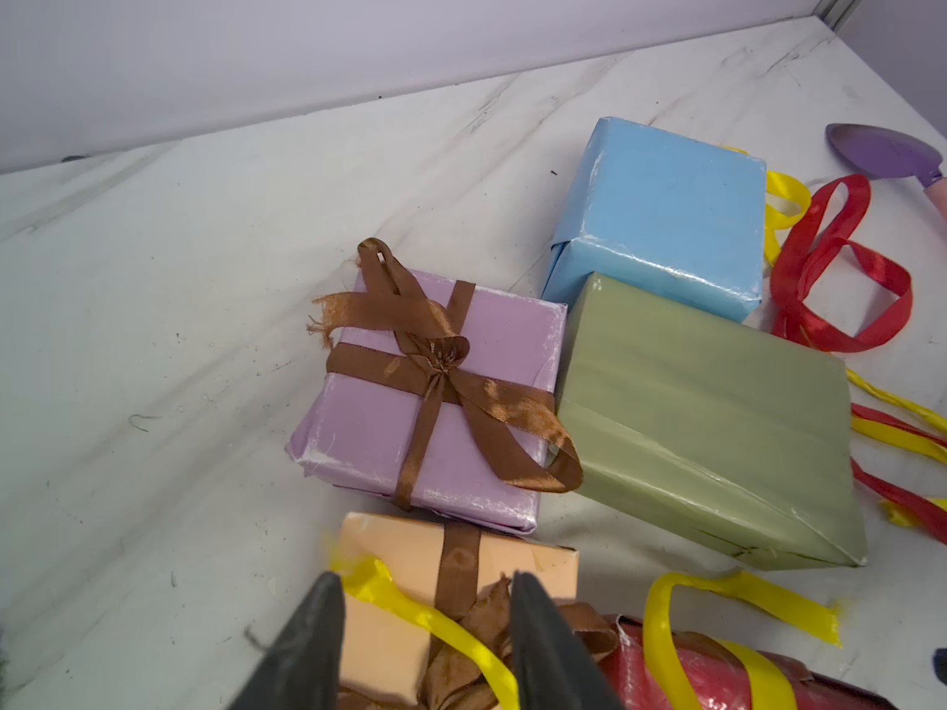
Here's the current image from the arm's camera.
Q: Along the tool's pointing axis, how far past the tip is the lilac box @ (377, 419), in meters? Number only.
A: 0.132
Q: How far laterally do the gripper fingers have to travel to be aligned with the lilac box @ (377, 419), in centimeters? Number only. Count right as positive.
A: -3.2
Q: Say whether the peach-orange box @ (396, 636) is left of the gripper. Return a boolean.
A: true
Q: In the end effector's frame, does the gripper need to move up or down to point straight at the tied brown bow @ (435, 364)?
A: down
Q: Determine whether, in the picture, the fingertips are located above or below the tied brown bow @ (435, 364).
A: below
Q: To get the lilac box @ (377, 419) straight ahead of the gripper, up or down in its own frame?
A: down
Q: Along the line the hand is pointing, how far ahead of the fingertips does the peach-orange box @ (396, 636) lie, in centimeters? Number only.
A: 6.2
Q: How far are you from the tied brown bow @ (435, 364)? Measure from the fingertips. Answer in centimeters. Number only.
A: 15.4
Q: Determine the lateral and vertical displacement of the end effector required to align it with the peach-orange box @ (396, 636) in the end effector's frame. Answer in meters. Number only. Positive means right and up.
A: (-0.018, -0.116)
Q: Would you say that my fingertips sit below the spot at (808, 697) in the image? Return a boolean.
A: false
